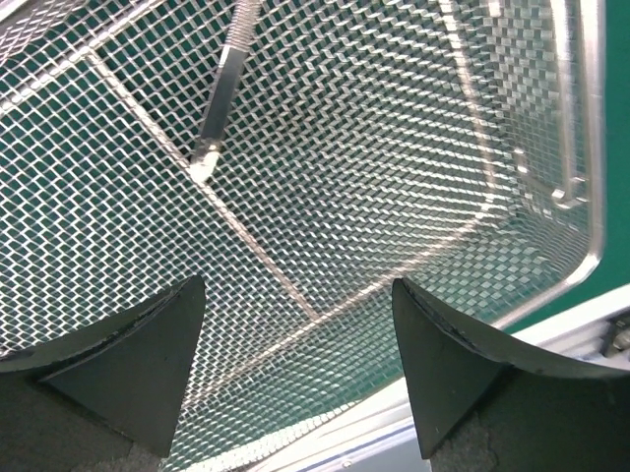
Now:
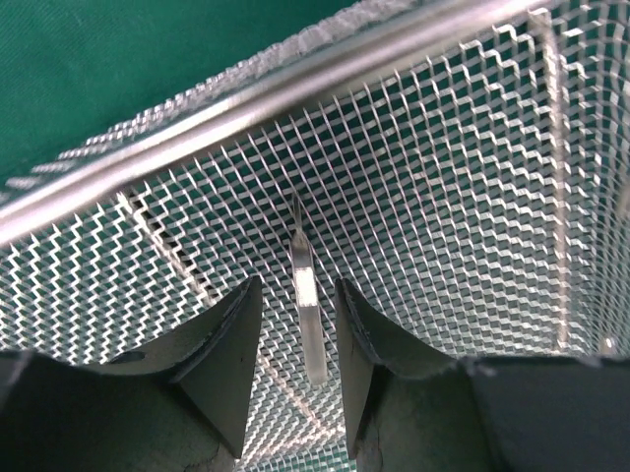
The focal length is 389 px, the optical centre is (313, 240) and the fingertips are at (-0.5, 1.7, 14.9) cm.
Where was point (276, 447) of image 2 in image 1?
[264, 352]
